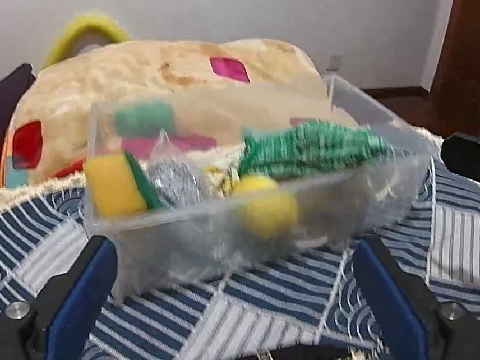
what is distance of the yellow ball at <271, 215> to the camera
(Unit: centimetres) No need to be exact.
I'd estimate 21 cm.

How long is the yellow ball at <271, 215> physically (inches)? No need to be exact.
I'd say 2 in.

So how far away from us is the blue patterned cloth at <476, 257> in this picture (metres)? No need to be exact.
I'd estimate 0.23 m.

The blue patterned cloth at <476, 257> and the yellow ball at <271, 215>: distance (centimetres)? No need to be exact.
Straight line: 19 cm.

